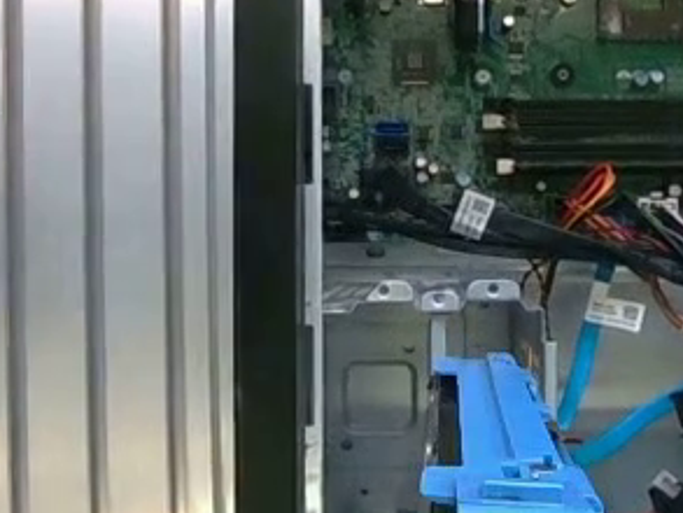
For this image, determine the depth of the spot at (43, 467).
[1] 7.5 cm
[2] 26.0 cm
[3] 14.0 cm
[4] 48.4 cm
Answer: [4] 48.4 cm
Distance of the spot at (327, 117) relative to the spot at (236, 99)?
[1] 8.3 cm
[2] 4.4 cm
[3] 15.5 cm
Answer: [3] 15.5 cm
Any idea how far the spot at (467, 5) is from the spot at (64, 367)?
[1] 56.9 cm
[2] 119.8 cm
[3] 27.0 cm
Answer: [3] 27.0 cm
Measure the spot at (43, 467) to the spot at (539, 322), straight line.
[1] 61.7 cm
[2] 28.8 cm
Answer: [2] 28.8 cm
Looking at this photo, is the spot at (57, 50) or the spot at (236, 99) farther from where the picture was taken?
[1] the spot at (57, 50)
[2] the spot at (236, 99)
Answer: [1] the spot at (57, 50)
